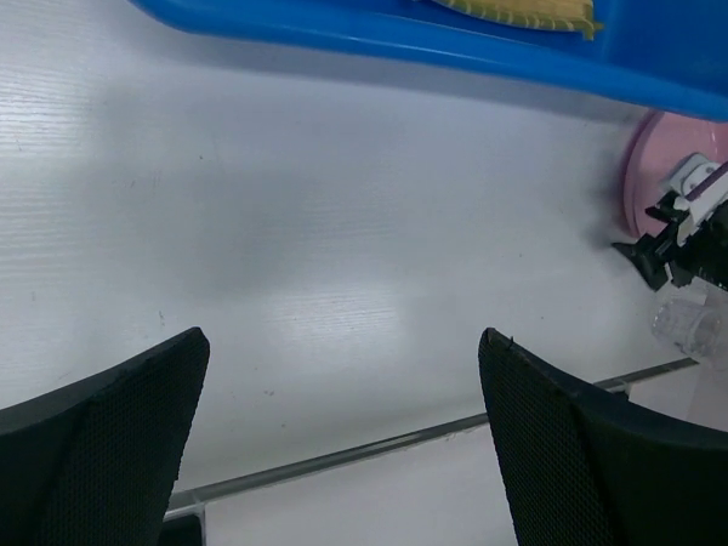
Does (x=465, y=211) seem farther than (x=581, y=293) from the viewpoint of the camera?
No

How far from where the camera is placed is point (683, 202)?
43.5cm

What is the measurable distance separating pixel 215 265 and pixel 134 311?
0.227ft

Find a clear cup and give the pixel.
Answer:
(693, 326)

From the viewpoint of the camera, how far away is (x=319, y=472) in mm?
475

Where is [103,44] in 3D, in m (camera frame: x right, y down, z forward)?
(-0.168, -0.147, 0.305)

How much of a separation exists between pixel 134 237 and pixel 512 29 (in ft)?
1.216

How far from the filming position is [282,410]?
443 mm

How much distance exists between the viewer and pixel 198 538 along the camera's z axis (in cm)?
42.9

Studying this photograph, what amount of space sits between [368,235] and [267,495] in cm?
26.7

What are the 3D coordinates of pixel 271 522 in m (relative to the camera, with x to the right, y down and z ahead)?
(-0.092, 0.247, 0.465)

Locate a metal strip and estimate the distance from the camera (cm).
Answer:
[396,444], 51.8 cm

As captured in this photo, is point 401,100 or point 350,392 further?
point 350,392

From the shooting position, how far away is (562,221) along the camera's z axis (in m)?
0.547

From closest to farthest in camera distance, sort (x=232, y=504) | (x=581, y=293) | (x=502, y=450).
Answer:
(x=502, y=450) < (x=232, y=504) < (x=581, y=293)

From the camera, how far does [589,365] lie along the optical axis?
0.651 meters

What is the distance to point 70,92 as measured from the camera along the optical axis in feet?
0.996

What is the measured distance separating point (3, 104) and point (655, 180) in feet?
2.173

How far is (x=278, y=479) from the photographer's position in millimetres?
455
